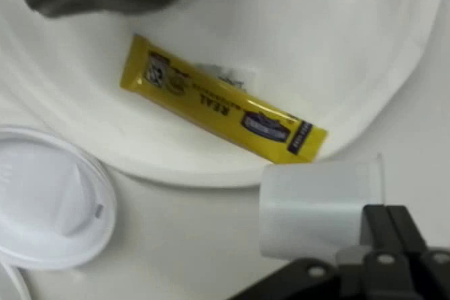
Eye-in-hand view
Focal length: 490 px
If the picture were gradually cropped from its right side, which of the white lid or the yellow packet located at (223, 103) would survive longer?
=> The white lid.
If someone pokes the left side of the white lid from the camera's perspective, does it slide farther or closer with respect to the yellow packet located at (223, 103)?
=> Closer.
